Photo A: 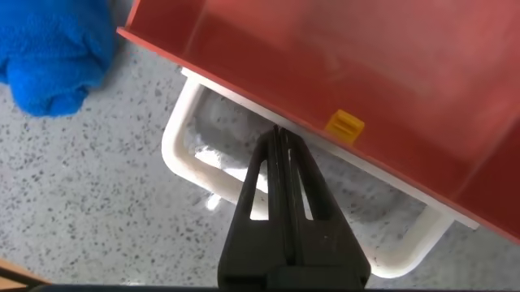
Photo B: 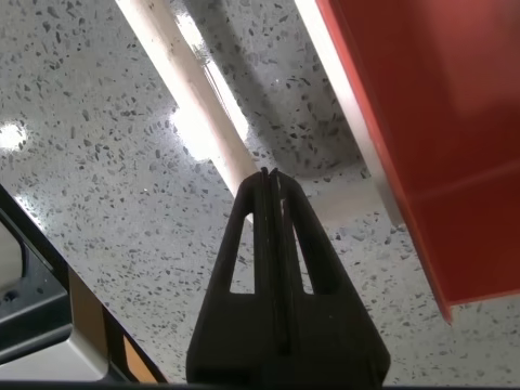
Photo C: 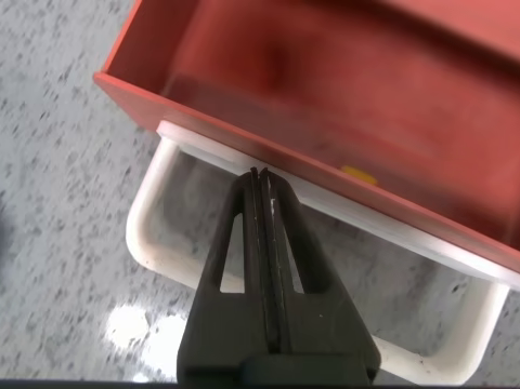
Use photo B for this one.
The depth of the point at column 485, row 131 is 133 millimeters.
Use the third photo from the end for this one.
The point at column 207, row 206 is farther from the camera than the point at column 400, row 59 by 30 millimeters.
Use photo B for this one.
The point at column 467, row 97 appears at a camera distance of 129 millimeters.
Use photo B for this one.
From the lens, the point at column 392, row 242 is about 165 millimeters away.
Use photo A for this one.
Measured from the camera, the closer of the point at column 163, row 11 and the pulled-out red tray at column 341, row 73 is the point at column 163, row 11.
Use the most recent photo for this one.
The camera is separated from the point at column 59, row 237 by 167 millimeters.
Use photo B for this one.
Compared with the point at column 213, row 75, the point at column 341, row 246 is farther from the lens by 28 millimeters.
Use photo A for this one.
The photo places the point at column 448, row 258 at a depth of 180 millimeters.
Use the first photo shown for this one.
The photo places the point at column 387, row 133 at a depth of 157 millimeters.
